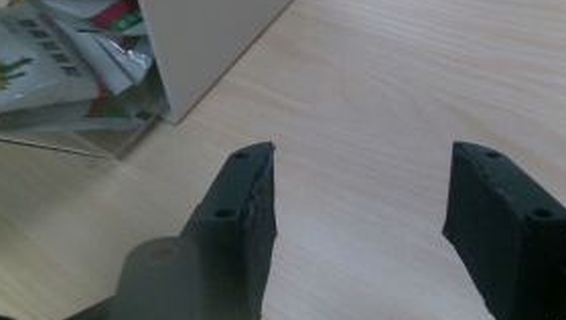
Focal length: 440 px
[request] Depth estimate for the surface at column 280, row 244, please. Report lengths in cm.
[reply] Roughly 18.4 centimeters.
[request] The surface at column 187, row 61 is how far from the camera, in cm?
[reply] Roughly 22.0 centimeters.
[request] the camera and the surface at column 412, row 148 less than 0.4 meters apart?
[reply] Yes.
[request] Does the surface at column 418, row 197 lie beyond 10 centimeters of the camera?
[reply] Yes.
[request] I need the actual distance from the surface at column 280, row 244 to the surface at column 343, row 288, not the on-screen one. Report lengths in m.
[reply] Roughly 0.032 meters.
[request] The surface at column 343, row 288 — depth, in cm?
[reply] Roughly 16.9 centimeters.
